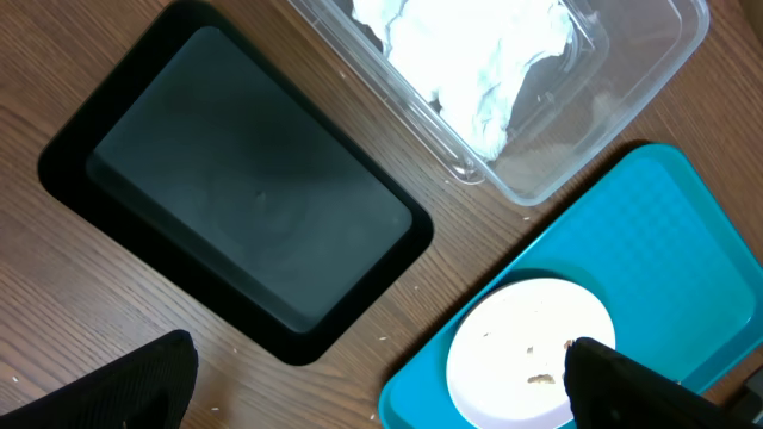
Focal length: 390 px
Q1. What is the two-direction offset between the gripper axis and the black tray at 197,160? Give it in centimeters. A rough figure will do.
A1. left by 16 centimetres, then down by 3 centimetres

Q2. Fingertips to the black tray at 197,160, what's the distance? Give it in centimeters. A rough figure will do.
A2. 30 centimetres

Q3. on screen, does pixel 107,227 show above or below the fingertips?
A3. above

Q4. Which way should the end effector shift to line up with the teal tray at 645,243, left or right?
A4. right

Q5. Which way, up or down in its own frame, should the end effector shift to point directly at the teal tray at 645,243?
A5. down

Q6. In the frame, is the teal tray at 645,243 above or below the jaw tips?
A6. above

